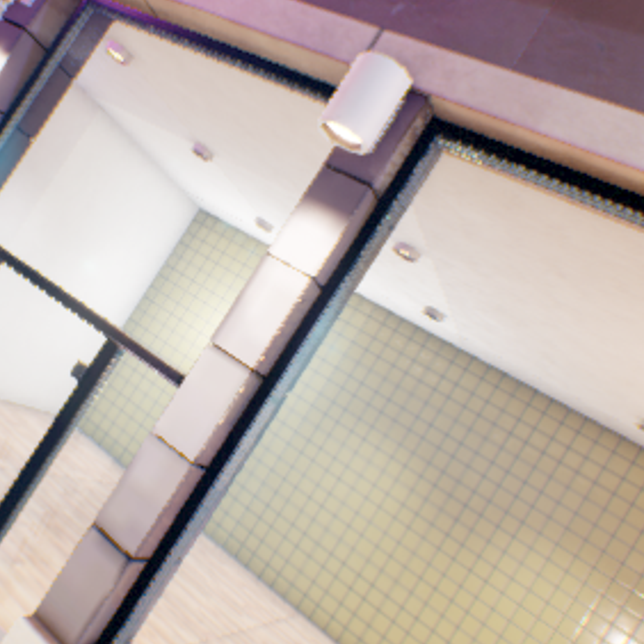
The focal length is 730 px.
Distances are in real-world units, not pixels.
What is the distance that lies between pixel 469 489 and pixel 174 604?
4.59 m

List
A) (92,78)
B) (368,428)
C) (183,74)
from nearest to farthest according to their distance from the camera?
(183,74), (92,78), (368,428)

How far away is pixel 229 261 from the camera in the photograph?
40.6 feet

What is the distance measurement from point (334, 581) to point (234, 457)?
736 cm

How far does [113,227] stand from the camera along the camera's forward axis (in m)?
11.0

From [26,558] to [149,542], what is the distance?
3.29m

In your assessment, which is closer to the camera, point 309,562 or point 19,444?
point 19,444

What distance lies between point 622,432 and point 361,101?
26.2 ft

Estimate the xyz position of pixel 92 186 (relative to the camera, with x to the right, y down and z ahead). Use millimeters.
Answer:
(-3382, -1996, 10201)

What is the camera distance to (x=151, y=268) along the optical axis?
40.9 ft

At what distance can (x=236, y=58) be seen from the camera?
463cm

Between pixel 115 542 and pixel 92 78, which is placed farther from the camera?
pixel 92 78

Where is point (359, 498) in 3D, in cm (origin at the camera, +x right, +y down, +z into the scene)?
(45, 252, 1084)

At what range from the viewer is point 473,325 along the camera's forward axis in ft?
30.3

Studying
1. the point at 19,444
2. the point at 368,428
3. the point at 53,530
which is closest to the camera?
the point at 53,530

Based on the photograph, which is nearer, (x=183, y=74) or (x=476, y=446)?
(x=183, y=74)

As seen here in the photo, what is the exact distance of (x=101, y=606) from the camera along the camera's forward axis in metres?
3.62

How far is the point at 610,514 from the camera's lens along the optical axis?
10.1m

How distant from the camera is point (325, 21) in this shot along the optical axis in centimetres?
416

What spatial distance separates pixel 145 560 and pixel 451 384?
768 cm

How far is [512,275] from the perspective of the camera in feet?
21.4

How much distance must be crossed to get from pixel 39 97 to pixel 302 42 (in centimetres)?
228

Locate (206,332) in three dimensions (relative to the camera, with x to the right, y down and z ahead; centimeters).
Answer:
(-200, 16, 1213)
